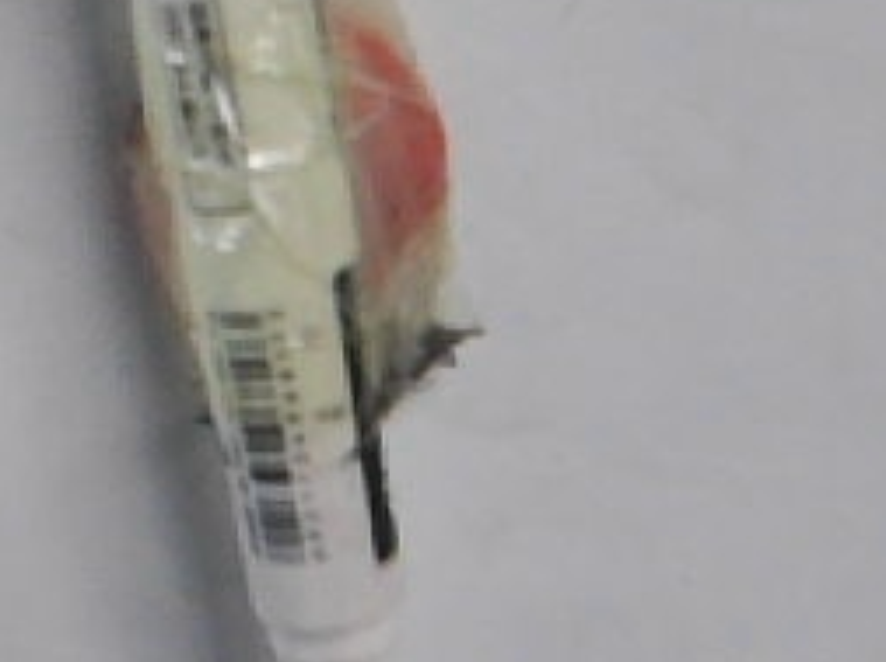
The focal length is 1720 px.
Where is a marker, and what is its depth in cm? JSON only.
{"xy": [229, 33], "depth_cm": 14.1}
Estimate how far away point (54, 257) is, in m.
0.17
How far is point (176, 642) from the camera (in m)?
0.18
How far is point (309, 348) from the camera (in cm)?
14.9
